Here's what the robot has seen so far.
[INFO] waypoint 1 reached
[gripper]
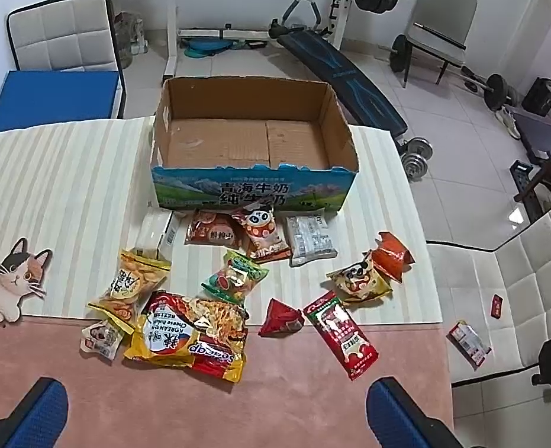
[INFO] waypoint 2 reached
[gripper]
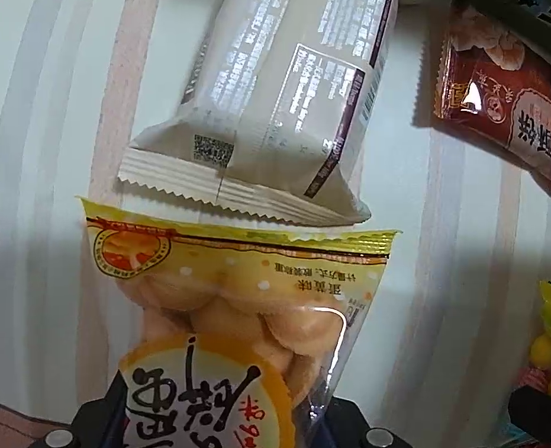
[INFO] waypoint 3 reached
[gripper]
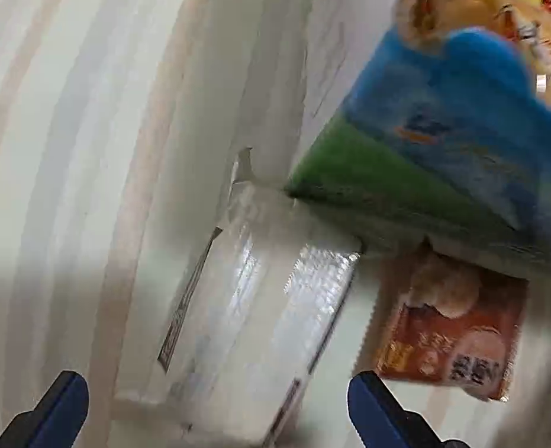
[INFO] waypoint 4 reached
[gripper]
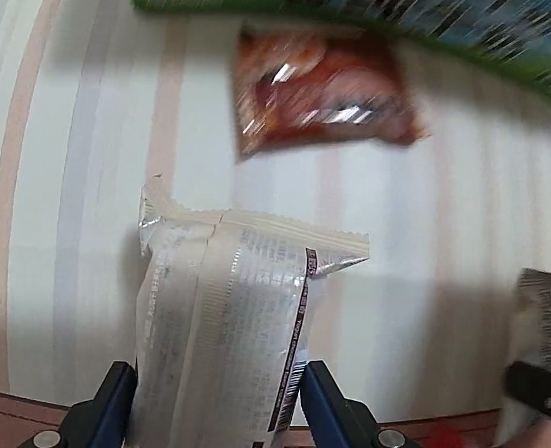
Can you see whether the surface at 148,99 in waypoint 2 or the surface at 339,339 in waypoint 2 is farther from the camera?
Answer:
the surface at 148,99 in waypoint 2
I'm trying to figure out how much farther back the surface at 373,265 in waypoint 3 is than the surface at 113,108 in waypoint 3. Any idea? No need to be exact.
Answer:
1 in
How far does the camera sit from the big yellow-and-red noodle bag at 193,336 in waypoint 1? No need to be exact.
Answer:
19 in
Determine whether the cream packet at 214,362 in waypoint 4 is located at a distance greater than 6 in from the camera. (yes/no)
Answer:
no
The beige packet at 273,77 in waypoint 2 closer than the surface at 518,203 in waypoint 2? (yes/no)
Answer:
yes
